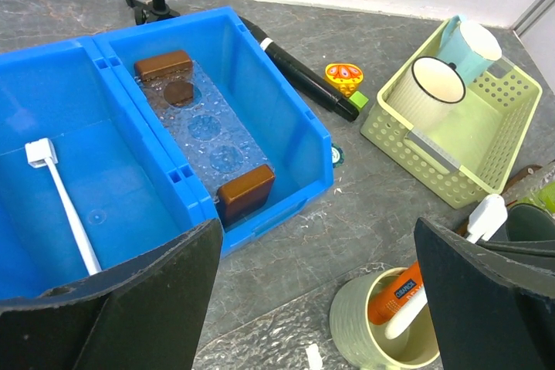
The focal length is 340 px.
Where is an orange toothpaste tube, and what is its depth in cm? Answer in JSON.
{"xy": [393, 297], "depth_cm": 33.4}
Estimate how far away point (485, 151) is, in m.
0.580
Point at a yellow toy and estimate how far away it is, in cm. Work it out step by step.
Location: (343, 76)
Edges: (330, 64), (358, 86)
Apparent size = sqrt((358 - 330)**2 + (86 - 64)**2) = 36 px
Real size ~ 5.5 cm
Depth = focal length * real size / apparent size = 340 * 5.5 / 36 = 51.9 cm
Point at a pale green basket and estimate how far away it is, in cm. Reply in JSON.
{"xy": [484, 138], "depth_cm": 59.3}
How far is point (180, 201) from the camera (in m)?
0.283
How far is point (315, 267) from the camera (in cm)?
40.1
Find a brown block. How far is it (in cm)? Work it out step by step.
Location: (159, 65)
Edges: (136, 72), (189, 58)
Apparent size = sqrt((189 - 136)**2 + (72 - 58)**2) = 55 px
Real size ~ 5.8 cm
Depth = focal length * real size / apparent size = 340 * 5.8 / 55 = 35.9 cm
